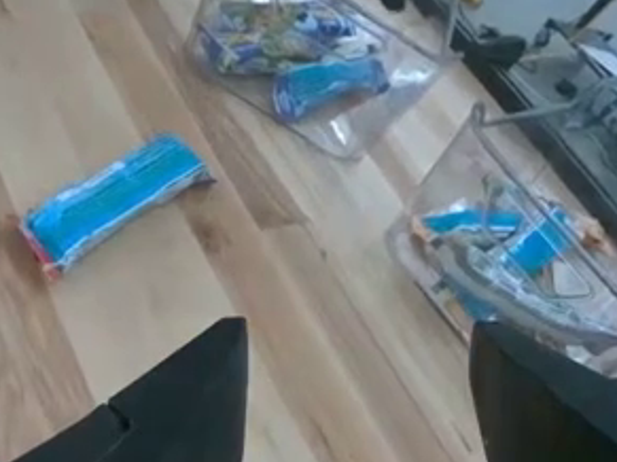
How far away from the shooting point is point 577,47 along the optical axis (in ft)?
11.78

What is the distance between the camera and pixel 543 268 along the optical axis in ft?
1.50

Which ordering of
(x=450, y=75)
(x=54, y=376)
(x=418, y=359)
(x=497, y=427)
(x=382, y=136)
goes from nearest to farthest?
(x=497, y=427) → (x=54, y=376) → (x=418, y=359) → (x=382, y=136) → (x=450, y=75)

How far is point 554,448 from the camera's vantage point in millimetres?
79

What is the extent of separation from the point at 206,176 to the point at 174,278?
0.08 metres

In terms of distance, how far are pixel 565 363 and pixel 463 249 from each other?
36.5 cm

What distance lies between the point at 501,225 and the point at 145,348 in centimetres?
26.5

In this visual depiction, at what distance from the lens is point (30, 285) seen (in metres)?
0.31

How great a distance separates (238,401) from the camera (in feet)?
0.31

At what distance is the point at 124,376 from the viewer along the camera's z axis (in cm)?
30.1

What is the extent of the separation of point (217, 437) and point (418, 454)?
11.68 inches

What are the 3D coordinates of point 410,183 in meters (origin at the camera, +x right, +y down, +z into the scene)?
(0.075, -0.035, 0.514)

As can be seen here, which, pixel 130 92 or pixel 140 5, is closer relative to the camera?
pixel 130 92

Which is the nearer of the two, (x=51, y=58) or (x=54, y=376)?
(x=54, y=376)

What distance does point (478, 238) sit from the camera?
1.514ft

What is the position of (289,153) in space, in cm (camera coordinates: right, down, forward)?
(-1.3, -5.2, 46.4)

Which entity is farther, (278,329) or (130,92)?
(130,92)

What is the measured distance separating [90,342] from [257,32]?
24.2 centimetres

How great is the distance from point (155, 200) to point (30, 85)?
0.345 ft

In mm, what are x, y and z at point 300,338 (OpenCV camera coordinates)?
(-5, 57, 366)

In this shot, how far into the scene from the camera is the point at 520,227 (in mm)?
472

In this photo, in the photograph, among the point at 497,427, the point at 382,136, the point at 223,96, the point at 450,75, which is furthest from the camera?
the point at 450,75

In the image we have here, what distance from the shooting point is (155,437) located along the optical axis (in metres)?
0.07
